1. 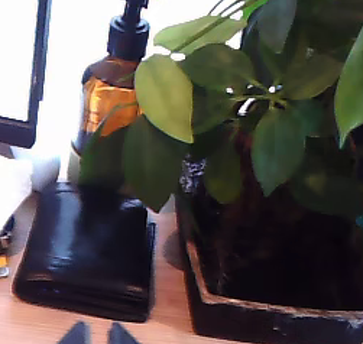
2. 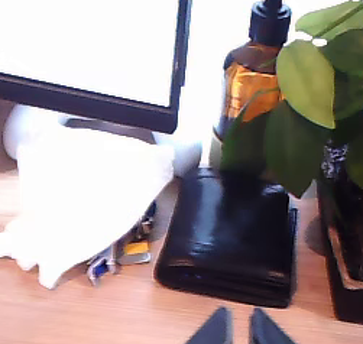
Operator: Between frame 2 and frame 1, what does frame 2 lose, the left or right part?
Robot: right
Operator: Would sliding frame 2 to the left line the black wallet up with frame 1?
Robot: yes
